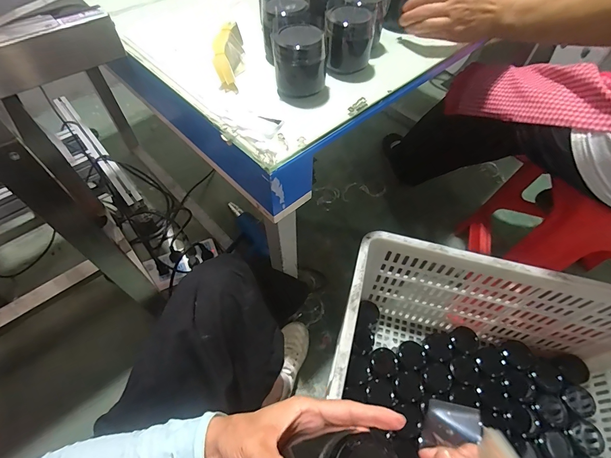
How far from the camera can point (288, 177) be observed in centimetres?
40.8

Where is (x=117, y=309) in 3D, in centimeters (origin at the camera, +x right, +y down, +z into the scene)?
(-50.9, 21.7, 87.4)

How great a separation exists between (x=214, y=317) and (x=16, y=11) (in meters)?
0.415

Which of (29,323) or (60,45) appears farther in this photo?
(29,323)

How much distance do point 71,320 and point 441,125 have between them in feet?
3.704

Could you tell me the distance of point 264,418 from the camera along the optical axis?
9.96 inches

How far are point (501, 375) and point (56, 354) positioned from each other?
1.085 meters

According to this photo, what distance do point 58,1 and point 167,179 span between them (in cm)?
76.3

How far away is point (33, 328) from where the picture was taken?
841 millimetres

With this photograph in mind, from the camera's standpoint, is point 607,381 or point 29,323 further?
point 29,323

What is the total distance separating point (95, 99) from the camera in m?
1.311

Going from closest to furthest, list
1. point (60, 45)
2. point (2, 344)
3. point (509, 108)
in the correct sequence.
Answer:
point (60, 45) < point (509, 108) < point (2, 344)

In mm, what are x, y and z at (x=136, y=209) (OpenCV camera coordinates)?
(-473, -56, 903)

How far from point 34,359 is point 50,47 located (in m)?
0.782

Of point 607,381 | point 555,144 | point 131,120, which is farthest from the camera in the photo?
point 131,120

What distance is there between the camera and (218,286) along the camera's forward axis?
0.461 m

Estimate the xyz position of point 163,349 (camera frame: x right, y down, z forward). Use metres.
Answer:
(-0.185, 0.157, 0.420)

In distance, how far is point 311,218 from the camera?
1036mm

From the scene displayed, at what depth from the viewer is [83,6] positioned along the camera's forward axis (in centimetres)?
37.6

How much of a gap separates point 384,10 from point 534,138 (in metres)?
0.355

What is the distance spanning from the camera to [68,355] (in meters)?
0.810

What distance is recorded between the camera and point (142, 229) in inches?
38.79

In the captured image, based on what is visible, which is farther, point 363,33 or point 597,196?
point 597,196
